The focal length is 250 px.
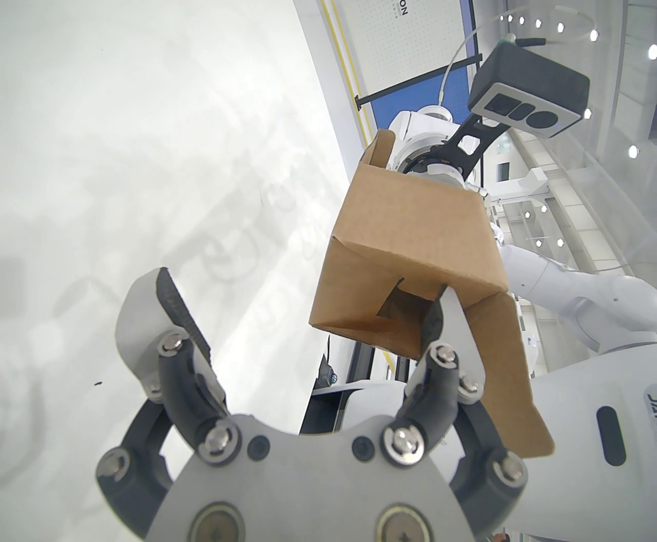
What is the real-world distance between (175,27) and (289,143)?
0.203 meters

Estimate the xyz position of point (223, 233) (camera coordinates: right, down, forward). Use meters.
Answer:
(-0.100, -0.046, 0.271)

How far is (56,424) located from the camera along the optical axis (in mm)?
137

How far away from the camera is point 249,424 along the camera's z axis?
0.199 ft

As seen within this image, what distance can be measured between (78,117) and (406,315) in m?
0.259

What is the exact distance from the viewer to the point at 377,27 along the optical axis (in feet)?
6.911

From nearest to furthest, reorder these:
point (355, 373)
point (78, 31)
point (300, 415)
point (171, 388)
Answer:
point (171, 388) < point (78, 31) < point (300, 415) < point (355, 373)

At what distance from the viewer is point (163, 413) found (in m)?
0.075

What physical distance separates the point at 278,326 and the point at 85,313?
8.95 inches

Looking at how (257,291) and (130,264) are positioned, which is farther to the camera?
(257,291)

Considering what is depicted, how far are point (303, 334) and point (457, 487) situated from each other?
1.190ft

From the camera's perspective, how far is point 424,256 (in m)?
0.108

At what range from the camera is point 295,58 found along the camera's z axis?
0.421m

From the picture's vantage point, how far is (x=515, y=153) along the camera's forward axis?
15.762 ft

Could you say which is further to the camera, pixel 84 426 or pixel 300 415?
pixel 300 415

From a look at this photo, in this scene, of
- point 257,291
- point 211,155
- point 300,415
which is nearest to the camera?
point 211,155

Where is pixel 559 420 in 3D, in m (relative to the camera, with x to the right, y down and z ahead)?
(0.340, 0.200, 0.310)

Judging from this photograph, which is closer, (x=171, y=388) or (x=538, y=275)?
(x=171, y=388)

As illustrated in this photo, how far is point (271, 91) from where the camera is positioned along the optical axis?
356 millimetres

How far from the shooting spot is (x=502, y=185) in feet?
16.074

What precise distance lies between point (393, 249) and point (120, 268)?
19.4 cm

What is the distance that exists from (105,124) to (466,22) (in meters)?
3.015

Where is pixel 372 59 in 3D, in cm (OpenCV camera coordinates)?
(58.0, -212.1, 231.3)
